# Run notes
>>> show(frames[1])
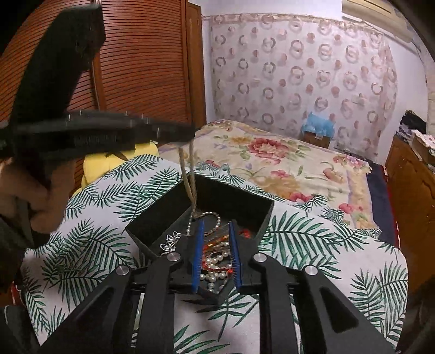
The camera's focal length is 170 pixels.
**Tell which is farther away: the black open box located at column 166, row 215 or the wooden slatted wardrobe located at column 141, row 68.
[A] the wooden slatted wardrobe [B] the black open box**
A

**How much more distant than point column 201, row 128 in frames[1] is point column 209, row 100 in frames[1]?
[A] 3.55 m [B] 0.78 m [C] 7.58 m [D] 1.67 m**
B

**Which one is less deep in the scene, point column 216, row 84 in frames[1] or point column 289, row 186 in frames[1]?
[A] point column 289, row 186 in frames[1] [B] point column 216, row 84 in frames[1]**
A

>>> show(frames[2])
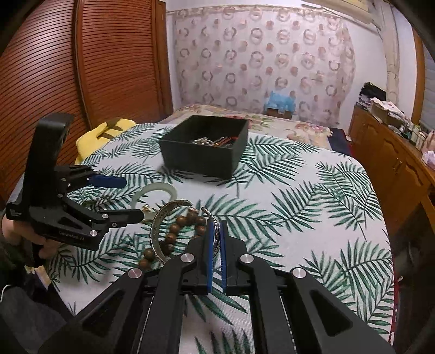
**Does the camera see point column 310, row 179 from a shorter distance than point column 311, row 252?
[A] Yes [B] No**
B

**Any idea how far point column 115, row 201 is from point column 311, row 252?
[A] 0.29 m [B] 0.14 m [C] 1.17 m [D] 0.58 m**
A

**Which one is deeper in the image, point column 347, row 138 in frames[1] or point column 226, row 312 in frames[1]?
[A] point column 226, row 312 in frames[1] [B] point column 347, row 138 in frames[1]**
B

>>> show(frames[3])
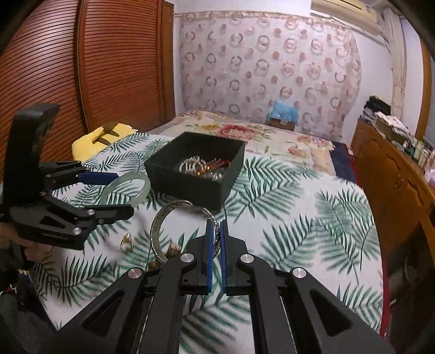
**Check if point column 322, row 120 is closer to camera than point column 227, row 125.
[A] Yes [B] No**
B

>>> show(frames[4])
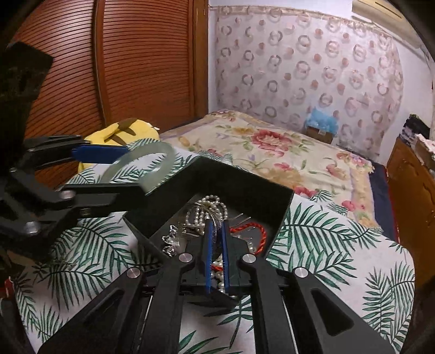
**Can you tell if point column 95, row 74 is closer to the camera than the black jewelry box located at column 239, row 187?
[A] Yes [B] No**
B

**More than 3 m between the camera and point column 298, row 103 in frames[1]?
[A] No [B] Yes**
A

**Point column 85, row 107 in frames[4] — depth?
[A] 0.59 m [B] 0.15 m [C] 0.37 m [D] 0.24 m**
A

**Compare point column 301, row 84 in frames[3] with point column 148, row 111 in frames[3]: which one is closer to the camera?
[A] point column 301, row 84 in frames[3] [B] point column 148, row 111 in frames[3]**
B

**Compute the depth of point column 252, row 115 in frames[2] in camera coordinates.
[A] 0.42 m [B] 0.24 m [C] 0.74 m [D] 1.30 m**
D

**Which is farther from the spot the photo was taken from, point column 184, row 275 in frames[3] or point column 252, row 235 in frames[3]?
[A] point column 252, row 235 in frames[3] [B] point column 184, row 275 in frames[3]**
A

